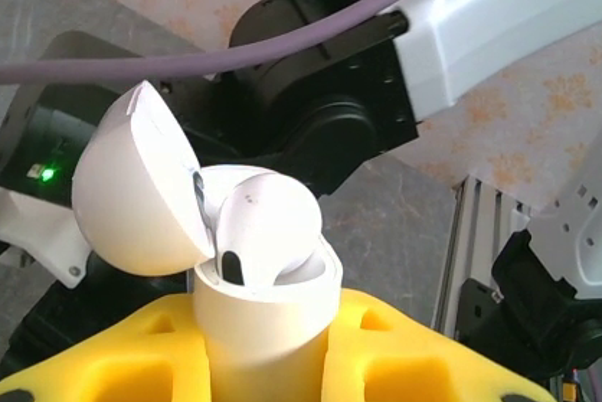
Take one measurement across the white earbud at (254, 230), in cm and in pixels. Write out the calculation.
Actual span ≈ 1.6 cm
Edges: (215, 230), (320, 230)
Span in pixels = 320 - 215 = 105 px
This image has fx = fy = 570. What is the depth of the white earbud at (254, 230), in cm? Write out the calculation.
Depth = focal length * actual span / span in pixels = 570 * 1.6 / 105 = 8.7 cm
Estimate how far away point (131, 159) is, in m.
0.090
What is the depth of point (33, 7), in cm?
71.3
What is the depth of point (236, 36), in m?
0.259
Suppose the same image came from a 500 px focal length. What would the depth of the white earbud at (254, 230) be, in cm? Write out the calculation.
Depth = focal length * actual span / span in pixels = 500 * 1.6 / 105 = 7.6 cm
